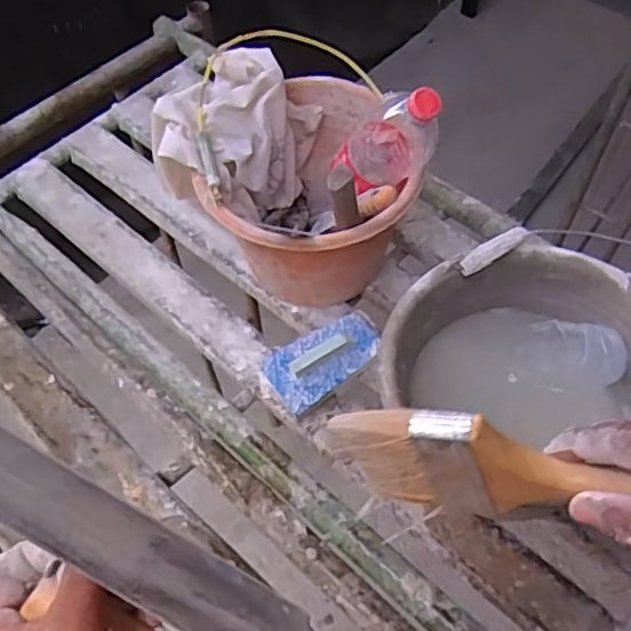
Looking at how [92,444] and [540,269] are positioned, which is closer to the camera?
[540,269]

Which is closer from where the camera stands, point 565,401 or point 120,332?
point 565,401

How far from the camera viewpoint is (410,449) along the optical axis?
1.196ft

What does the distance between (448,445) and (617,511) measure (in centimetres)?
8.6

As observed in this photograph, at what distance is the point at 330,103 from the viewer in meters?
0.884

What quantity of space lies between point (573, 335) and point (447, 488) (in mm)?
361

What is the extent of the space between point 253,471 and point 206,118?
1.378ft

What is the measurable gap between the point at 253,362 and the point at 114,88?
0.667 metres

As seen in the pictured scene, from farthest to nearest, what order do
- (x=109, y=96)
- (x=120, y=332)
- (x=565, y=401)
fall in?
(x=109, y=96) > (x=120, y=332) > (x=565, y=401)

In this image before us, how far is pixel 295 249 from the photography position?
723 millimetres

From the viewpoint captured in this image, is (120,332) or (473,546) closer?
(473,546)

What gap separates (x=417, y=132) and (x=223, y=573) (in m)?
0.524

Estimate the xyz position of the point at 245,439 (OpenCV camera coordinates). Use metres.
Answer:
(-0.085, 0.150, 0.808)

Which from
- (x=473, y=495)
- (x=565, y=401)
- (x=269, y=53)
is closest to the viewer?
(x=473, y=495)

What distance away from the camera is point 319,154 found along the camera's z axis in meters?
0.923

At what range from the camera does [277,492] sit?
2.565 ft

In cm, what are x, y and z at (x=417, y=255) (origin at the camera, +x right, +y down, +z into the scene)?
(14.7, -8.6, 95.8)

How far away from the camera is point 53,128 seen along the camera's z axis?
3.857 ft

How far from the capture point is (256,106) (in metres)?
0.787

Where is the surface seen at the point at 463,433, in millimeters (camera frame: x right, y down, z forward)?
(76, 60, 341)

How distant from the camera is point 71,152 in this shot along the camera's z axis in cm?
110.0

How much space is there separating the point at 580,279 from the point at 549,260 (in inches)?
1.52

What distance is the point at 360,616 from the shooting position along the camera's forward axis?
694 mm
